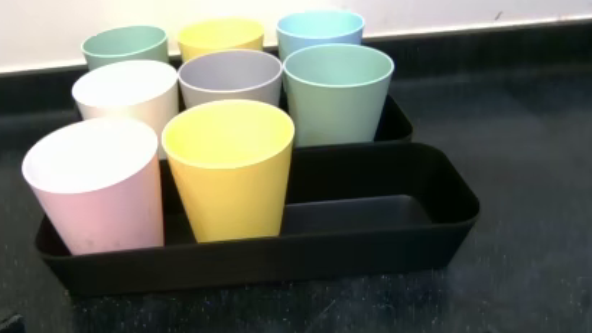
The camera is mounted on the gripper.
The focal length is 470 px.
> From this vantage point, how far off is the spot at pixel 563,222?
approximately 34.1 cm
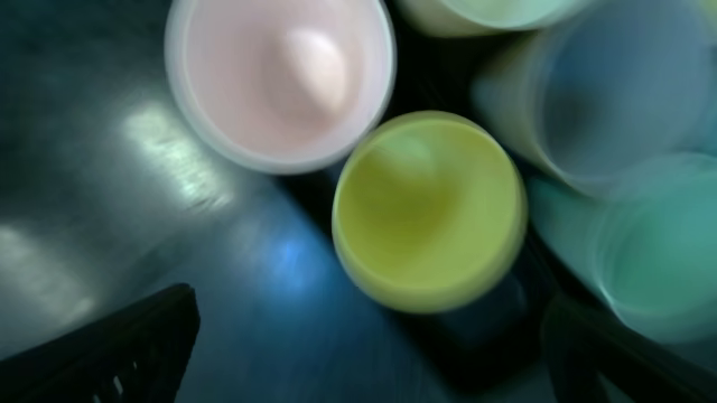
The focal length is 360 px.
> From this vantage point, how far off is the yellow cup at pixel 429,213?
approximately 16.2 cm
